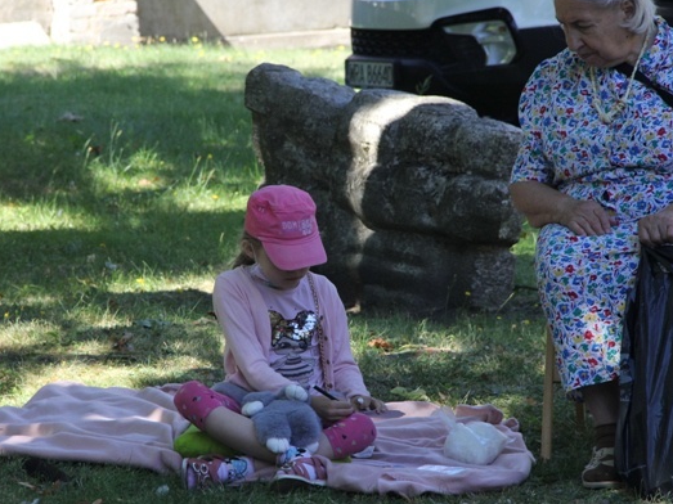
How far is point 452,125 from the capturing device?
1181 cm

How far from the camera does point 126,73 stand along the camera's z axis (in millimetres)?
23706

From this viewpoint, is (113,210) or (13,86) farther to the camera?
(13,86)

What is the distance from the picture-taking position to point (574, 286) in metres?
8.02

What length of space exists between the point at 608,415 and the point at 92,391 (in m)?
2.52

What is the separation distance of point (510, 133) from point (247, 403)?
146 inches

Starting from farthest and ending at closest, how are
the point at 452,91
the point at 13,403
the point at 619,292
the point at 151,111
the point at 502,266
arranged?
1. the point at 151,111
2. the point at 452,91
3. the point at 502,266
4. the point at 13,403
5. the point at 619,292

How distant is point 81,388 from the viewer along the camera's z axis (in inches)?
388

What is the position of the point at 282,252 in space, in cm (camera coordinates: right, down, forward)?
(-17, 0, 822)

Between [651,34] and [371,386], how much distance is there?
8.02 feet

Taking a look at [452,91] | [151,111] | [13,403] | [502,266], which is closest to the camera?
[13,403]

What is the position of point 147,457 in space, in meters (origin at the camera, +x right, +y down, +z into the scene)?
(-0.60, 0.65, 8.32)

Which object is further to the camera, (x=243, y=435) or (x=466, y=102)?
(x=466, y=102)

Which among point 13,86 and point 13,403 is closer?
point 13,403

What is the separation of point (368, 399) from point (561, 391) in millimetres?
1784

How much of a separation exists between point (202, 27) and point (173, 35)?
0.57 meters

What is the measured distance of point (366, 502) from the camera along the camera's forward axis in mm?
7676

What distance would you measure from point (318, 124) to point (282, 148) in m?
0.54

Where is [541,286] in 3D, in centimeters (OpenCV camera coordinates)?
(64, 11, 826)

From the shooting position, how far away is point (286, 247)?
324 inches

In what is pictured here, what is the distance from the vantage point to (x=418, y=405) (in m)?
9.49

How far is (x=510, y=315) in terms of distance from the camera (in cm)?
1240

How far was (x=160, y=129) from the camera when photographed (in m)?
20.0
